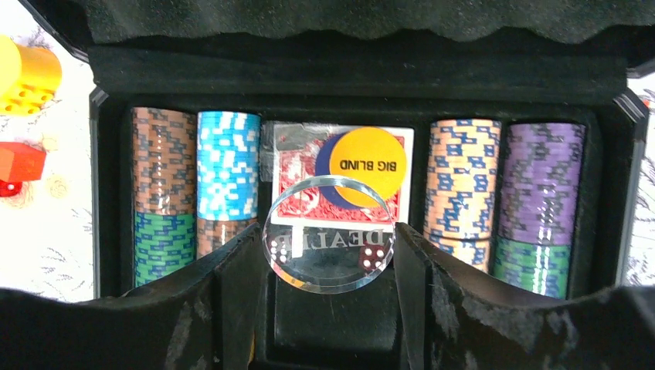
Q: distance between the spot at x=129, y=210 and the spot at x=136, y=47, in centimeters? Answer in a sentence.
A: A string stretched from the spot at x=129, y=210 to the spot at x=136, y=47 would measure 10.5 centimetres.
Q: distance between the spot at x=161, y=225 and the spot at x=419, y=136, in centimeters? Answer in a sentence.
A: A string stretched from the spot at x=161, y=225 to the spot at x=419, y=136 would measure 17.7 centimetres.
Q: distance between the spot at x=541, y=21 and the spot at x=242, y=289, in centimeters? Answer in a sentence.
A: A string stretched from the spot at x=541, y=21 to the spot at x=242, y=289 would measure 18.5 centimetres.
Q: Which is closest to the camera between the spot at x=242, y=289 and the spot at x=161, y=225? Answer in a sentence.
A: Weighing the spot at x=242, y=289 against the spot at x=161, y=225 for camera distance, the nearer is the spot at x=242, y=289.
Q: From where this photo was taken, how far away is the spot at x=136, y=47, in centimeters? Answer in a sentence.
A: In camera coordinates, the spot at x=136, y=47 has a depth of 19.7 centimetres.
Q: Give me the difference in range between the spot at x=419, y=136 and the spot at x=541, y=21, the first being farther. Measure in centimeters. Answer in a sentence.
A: The extra depth of the spot at x=419, y=136 over the spot at x=541, y=21 is 4.5 centimetres.
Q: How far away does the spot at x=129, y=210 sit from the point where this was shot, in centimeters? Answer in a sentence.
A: The spot at x=129, y=210 sits 22.5 centimetres from the camera.
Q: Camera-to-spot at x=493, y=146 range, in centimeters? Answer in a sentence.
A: The spot at x=493, y=146 appears at a camera distance of 19.0 centimetres.
